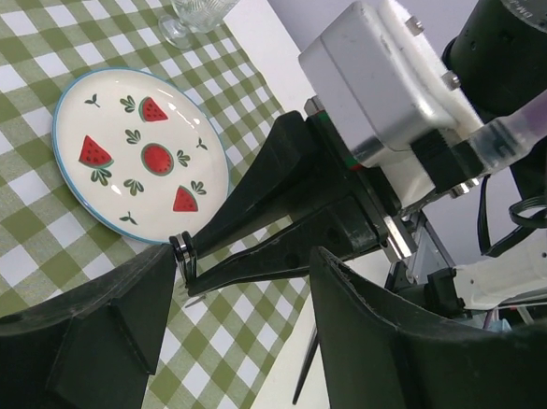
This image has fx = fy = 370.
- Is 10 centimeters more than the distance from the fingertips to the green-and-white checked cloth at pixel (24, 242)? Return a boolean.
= false
